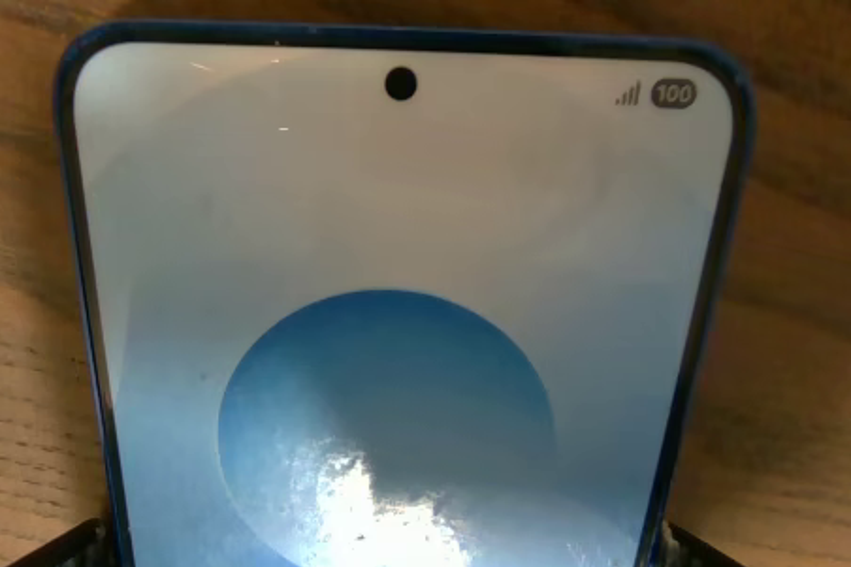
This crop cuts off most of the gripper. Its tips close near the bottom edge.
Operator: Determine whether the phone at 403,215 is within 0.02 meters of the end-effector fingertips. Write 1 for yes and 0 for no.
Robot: 0
